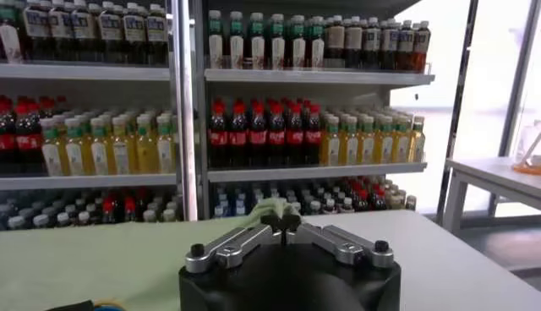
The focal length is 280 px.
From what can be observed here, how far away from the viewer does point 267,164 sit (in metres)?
1.07

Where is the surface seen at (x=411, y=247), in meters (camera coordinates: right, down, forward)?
(0.213, 0.137, 0.433)

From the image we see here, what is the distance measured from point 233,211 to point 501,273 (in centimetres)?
87.6

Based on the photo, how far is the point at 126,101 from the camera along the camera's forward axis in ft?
4.01

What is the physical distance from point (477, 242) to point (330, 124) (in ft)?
5.26

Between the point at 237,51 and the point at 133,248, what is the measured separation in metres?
0.76

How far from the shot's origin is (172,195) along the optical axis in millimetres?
1190

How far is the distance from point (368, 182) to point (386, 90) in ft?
1.63

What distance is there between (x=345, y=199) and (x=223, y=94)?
2.296ft

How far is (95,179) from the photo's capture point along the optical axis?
936 mm

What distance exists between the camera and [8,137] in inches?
35.15

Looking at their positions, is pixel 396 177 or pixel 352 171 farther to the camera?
pixel 396 177

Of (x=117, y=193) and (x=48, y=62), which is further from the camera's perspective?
(x=117, y=193)

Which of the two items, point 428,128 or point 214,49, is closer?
point 214,49

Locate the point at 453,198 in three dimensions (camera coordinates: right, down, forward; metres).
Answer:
(0.644, 0.141, 0.998)

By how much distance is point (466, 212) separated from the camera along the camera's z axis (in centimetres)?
211.1

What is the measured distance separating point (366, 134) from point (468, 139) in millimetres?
1270

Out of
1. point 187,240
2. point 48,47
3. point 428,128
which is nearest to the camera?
point 187,240

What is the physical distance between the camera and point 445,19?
5.095ft

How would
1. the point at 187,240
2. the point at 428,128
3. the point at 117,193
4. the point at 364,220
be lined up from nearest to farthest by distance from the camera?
the point at 187,240, the point at 364,220, the point at 117,193, the point at 428,128

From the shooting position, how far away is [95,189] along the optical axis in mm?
1193

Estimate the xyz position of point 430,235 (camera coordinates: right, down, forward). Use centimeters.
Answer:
(26.3, 12.9, 46.8)

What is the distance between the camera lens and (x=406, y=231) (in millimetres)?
479
